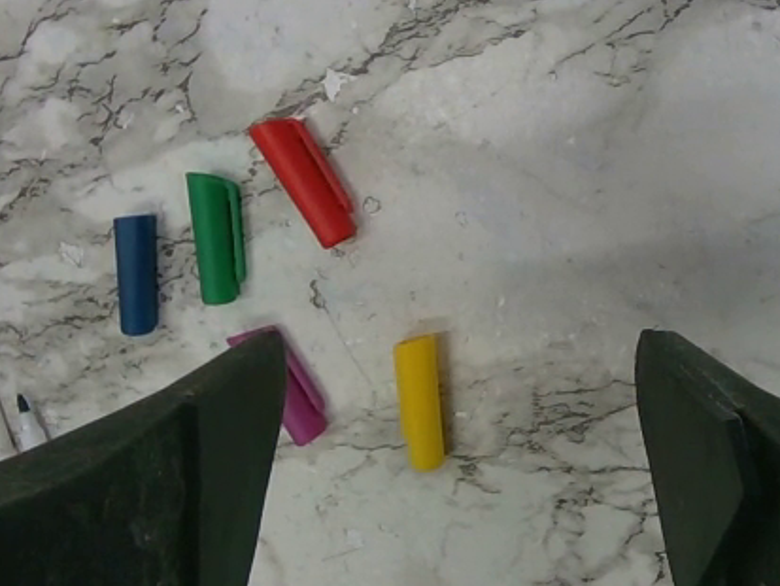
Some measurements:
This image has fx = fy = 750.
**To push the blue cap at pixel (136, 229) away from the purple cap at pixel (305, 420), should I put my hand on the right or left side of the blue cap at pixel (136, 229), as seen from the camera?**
right

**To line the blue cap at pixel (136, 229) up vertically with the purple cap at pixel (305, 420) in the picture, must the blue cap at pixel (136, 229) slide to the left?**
no

